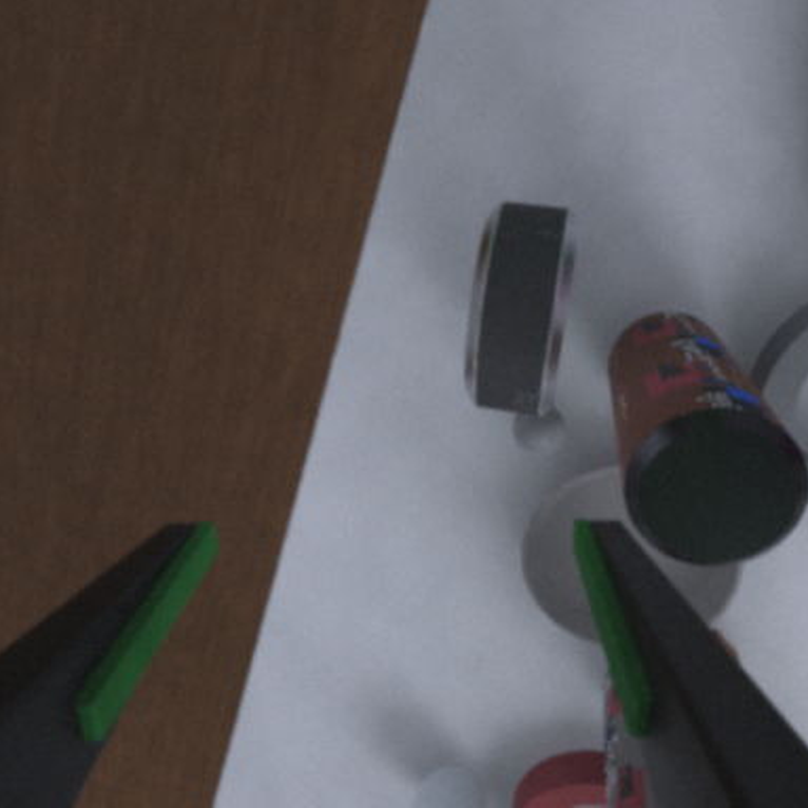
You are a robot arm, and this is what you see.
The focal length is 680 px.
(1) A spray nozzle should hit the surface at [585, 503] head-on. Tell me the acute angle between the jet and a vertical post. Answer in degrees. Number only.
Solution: 0
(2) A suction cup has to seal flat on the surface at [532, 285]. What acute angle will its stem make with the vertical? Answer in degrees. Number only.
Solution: 25
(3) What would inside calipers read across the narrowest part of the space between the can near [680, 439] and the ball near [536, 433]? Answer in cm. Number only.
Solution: 2.6
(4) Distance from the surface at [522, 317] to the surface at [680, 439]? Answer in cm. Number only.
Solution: 7.4
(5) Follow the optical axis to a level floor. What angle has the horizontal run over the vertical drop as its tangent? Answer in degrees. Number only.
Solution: 25
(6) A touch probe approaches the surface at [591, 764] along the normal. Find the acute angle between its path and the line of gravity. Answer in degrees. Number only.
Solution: 90
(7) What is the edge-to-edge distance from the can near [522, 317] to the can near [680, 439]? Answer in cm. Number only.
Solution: 2.4
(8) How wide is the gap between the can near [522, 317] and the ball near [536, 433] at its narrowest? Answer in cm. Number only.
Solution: 1.5
